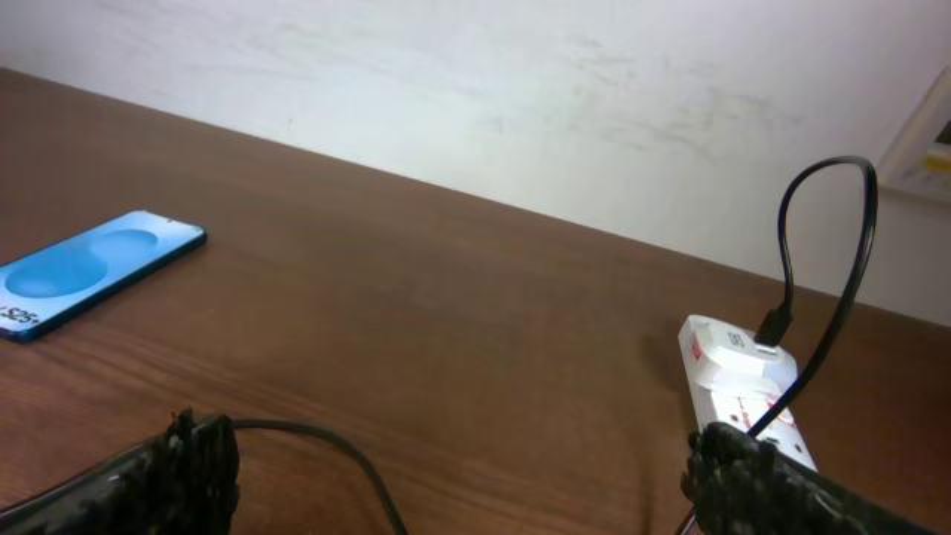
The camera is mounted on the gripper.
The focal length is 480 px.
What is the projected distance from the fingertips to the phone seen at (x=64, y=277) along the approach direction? 0.228 metres.
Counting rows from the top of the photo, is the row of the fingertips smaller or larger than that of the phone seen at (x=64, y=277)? Larger.
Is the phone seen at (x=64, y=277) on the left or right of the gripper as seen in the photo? Left.
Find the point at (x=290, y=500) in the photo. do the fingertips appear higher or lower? Higher.
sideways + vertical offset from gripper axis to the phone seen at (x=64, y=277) Left by 0.287 metres; down by 0.075 metres.
